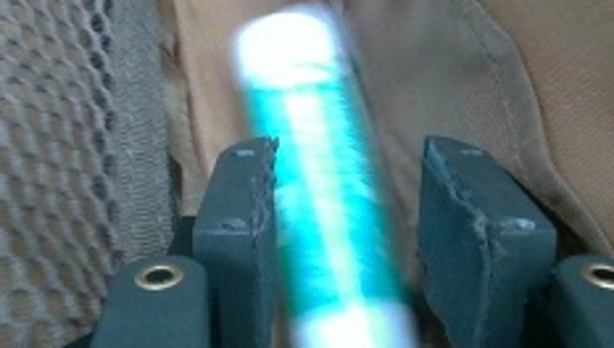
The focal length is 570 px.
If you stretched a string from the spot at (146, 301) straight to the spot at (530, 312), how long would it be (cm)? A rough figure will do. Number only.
5
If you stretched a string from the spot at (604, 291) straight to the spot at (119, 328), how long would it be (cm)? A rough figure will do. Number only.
6
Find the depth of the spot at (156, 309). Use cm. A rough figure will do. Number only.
7
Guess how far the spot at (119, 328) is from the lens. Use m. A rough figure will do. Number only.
0.06
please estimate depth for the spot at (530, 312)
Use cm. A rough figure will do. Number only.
8
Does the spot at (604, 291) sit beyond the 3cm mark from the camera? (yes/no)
Yes.
